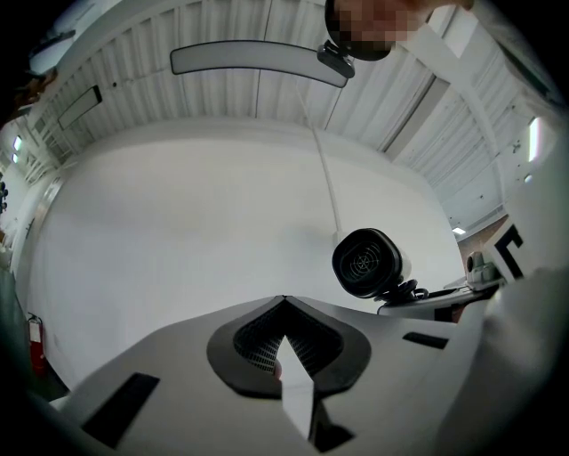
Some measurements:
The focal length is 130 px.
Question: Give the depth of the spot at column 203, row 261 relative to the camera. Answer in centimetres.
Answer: 46.0 centimeters

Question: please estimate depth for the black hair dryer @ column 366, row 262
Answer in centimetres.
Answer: 11.2 centimeters

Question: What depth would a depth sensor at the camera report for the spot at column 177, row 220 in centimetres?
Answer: 50.8 centimeters

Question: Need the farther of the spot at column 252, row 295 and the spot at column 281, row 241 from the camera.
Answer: the spot at column 281, row 241

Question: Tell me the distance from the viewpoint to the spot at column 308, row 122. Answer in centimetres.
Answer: 109.3 centimeters

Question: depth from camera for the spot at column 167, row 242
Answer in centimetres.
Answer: 45.8 centimeters

